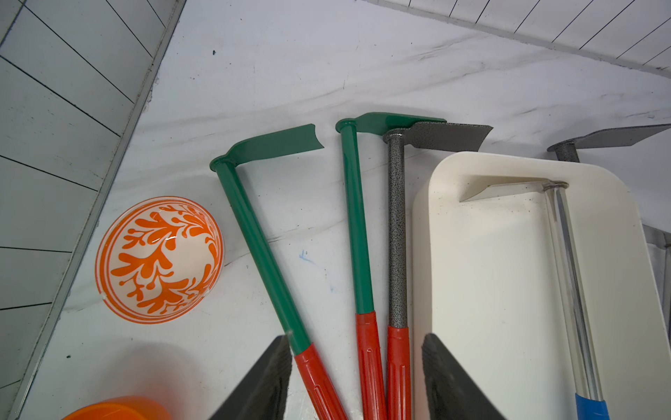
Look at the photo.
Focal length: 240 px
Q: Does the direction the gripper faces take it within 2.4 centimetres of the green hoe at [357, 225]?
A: Nope.
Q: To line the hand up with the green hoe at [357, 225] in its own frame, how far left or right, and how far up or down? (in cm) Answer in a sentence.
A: In the gripper's frame, pointing the fingers straight at the green hoe at [357, 225] calls for a shift of 1.4 centimetres to the right and 5.5 centimetres down.
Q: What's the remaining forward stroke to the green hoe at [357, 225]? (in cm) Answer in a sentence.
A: The approach-axis offset between the TCP and the green hoe at [357, 225] is 18.3 centimetres.
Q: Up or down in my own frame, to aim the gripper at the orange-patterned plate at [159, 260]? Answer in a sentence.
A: In the gripper's frame, pointing straight at the orange-patterned plate at [159, 260] requires the gripper to move down.
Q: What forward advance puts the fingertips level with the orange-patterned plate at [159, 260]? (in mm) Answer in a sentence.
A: Depth-wise, along the approach, the orange-patterned plate at [159, 260] lies in front of the fingers by 147 millimetres.
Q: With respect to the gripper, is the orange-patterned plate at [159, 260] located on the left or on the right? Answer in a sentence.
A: The orange-patterned plate at [159, 260] is positioned to the gripper's left.
